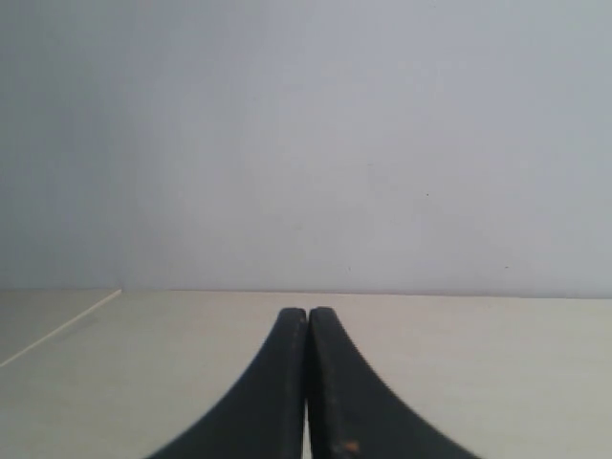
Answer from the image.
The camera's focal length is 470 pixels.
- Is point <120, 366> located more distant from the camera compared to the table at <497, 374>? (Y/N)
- Y
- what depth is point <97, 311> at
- 38.7 inches
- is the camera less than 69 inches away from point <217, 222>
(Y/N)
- Y
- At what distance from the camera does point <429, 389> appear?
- 20.9 inches
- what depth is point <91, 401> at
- 26.3 inches
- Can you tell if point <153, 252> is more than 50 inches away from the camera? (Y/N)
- N
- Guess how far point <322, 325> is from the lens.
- 4.1 inches
